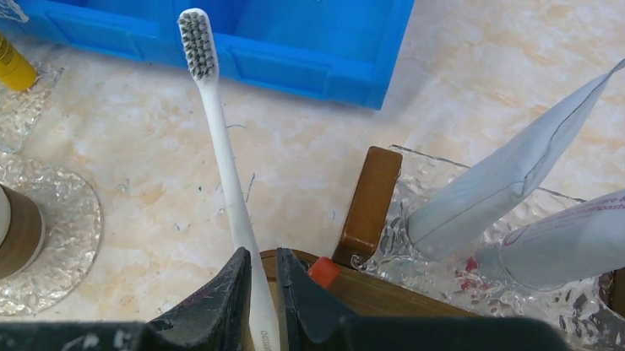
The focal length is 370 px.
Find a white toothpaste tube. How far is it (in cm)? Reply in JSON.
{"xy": [571, 246], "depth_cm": 14.0}
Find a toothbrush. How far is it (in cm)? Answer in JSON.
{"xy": [193, 21], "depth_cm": 11.2}
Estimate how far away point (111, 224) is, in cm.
27.9
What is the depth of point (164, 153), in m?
0.295
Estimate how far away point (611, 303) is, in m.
0.204
